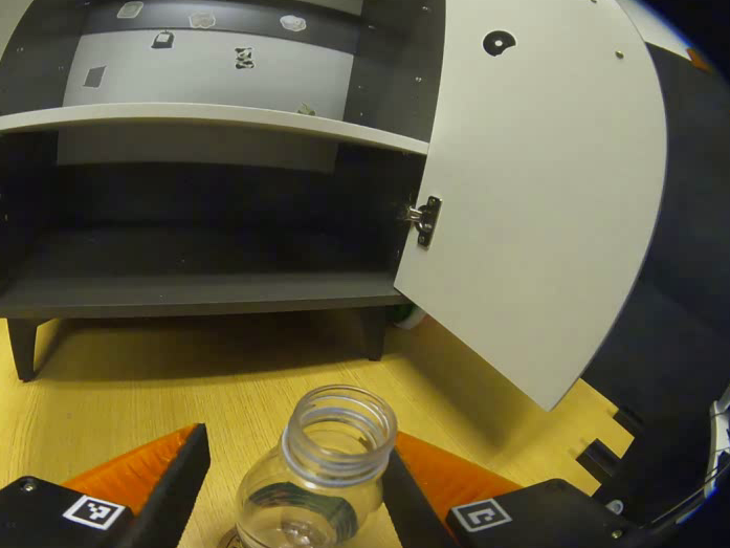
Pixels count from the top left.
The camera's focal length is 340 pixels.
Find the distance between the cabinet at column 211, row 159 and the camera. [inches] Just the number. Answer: 17.8
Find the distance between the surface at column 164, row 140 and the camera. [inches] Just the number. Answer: 15.8
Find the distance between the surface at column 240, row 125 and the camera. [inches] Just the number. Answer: 9.8
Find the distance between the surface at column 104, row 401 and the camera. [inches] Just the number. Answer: 9.6
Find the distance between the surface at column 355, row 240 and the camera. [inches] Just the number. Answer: 19.1
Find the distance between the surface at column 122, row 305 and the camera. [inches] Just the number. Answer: 9.3
